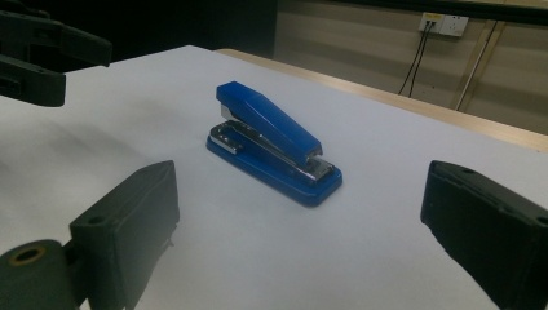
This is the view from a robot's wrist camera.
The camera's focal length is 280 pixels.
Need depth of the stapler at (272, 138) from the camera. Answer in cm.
Approx. 23.2 cm.
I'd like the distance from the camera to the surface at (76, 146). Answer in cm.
Approx. 27.8 cm.
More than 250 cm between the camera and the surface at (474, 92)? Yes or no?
No.
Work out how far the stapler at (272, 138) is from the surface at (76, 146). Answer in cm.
Approx. 20.0 cm.
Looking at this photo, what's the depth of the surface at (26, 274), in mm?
Approx. 48 mm.
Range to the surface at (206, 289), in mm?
Approx. 161 mm.
